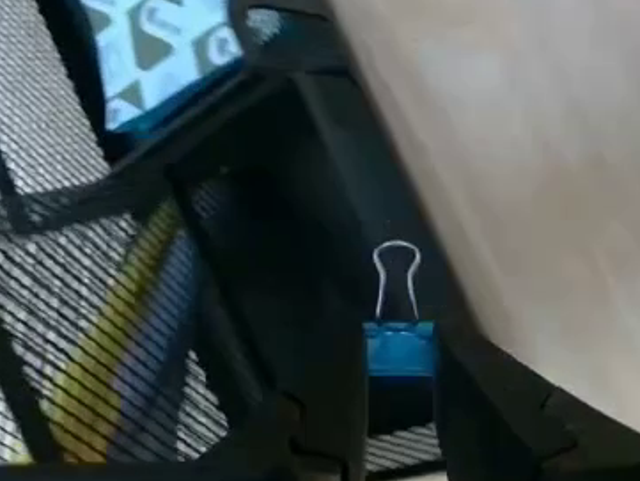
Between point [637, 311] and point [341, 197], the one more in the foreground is point [637, 311].
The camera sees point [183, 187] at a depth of 6.5 inches.
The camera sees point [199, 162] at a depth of 6.5 inches.
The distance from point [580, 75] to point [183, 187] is 4.3 inches.
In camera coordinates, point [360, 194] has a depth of 5.3 inches.
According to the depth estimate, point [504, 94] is 5.7 inches from the camera.
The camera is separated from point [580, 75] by 5.3 inches.
